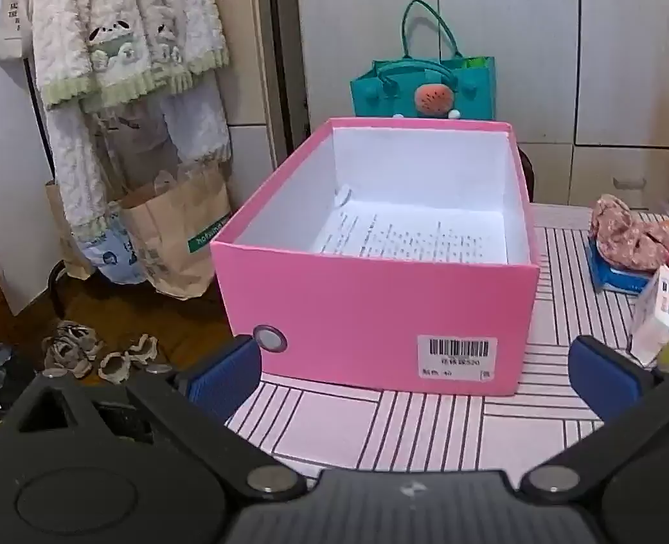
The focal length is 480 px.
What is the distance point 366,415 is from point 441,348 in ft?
0.231

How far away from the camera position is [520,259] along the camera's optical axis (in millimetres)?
327

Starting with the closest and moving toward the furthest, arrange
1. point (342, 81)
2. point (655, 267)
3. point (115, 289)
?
point (655, 267) < point (342, 81) < point (115, 289)

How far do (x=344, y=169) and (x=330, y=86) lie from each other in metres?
0.712

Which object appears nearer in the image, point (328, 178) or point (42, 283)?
point (328, 178)

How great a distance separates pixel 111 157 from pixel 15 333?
749 millimetres

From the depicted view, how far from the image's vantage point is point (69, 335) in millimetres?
1350

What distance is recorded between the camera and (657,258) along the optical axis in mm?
347

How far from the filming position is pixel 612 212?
387 mm

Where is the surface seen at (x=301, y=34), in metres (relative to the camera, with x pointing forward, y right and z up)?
(1.117, -0.099, 0.597)

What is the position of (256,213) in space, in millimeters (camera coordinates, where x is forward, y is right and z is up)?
(366, -60, 44)

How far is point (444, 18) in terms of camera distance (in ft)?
3.326

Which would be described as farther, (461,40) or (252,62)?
(252,62)

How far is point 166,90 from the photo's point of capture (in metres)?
1.127

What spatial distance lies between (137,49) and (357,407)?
1.022m

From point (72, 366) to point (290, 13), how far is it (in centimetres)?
120.5

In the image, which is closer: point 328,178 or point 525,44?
point 328,178

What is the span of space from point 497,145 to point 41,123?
1.545 meters

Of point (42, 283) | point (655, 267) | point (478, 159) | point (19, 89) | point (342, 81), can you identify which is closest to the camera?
point (655, 267)

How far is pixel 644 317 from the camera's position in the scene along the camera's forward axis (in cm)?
31.0

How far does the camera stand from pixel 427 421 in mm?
304

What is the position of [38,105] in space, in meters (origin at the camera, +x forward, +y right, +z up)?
(1.348, -1.039, 0.528)

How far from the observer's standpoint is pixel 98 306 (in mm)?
1604
